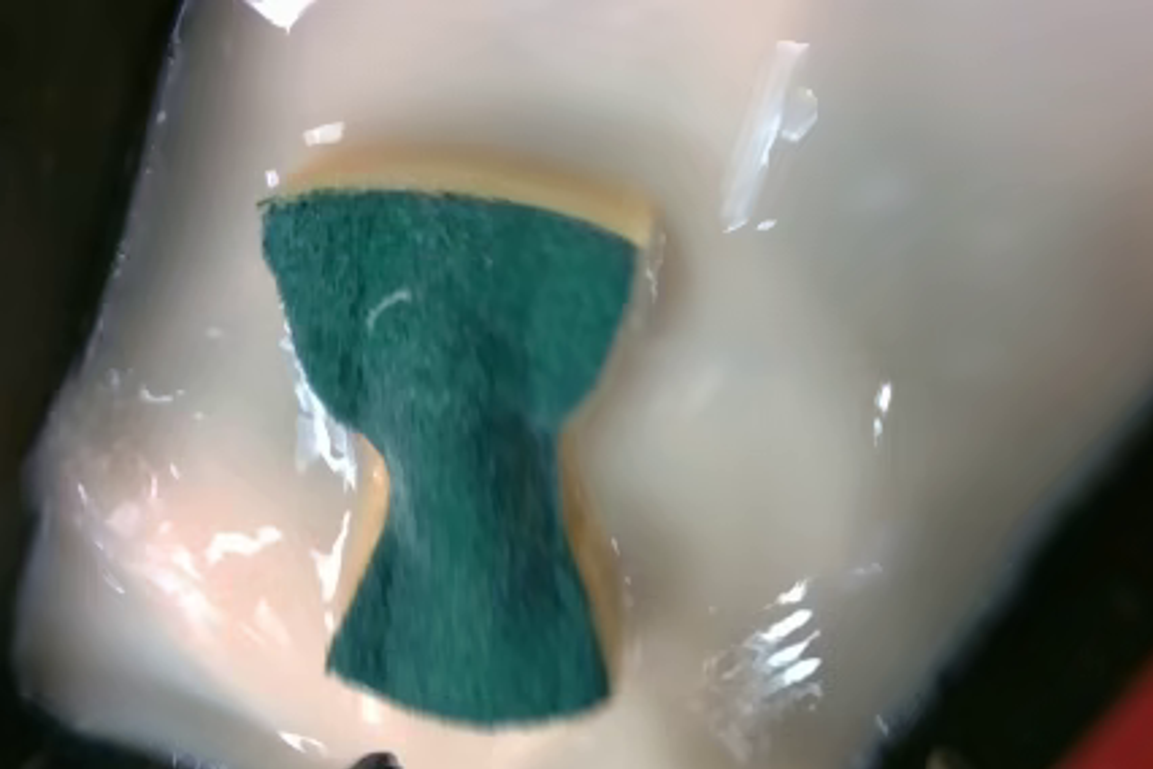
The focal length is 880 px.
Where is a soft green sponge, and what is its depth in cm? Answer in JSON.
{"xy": [453, 258], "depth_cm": 12.3}
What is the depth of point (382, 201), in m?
0.120
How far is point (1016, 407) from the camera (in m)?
0.164
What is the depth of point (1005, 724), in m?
0.186
